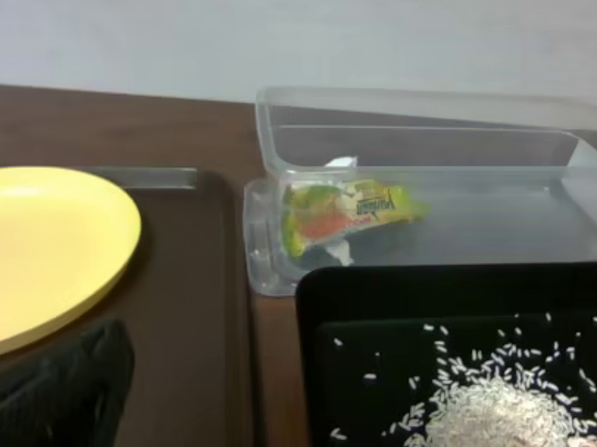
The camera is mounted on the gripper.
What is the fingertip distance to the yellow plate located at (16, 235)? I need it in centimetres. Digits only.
34.1
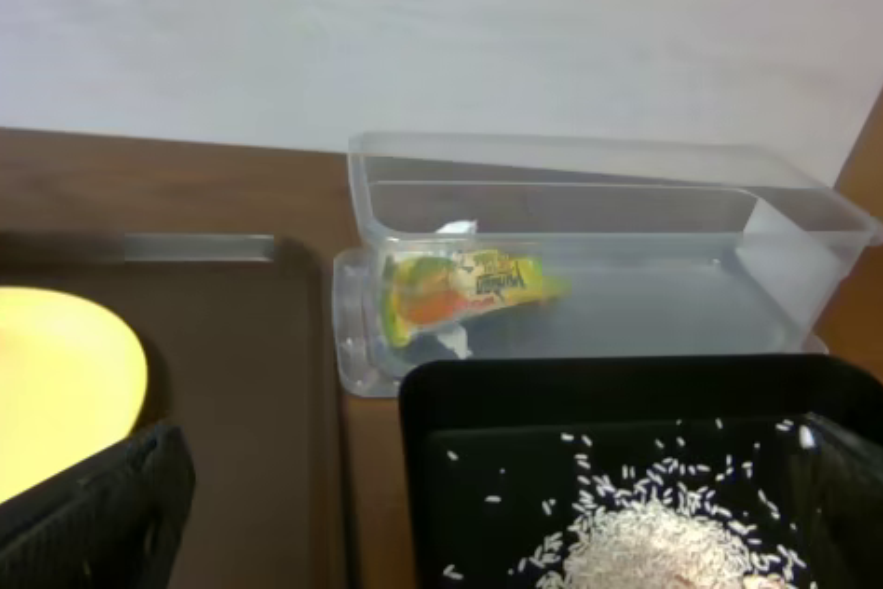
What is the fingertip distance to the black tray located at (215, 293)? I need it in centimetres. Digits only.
33.3
